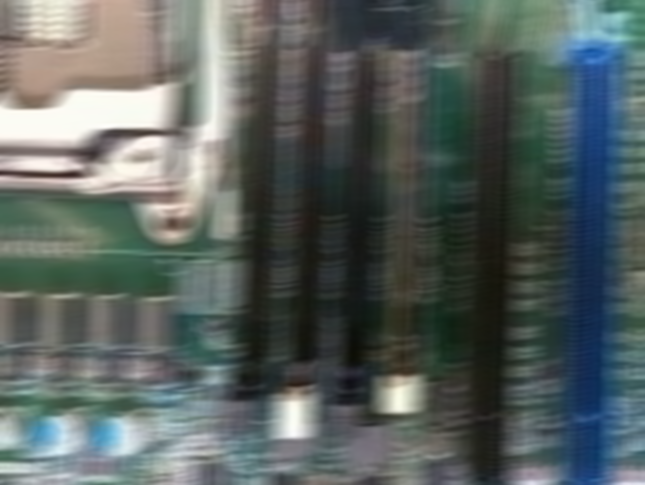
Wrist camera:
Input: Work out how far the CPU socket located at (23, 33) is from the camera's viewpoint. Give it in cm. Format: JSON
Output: {"answer_cm": 21.8}
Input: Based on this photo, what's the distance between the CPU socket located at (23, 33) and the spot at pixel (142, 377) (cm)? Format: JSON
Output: {"answer_cm": 7.7}
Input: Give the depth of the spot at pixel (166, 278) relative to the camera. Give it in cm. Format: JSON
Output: {"answer_cm": 21.2}
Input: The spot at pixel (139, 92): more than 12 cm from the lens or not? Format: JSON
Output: {"answer": true}
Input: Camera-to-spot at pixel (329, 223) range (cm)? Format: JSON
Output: {"answer_cm": 20.6}
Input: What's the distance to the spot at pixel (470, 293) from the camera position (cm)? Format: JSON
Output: {"answer_cm": 20.1}
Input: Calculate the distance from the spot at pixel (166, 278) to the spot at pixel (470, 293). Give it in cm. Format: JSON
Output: {"answer_cm": 6.4}
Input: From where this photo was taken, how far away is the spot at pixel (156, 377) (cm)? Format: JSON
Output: {"answer_cm": 21.0}
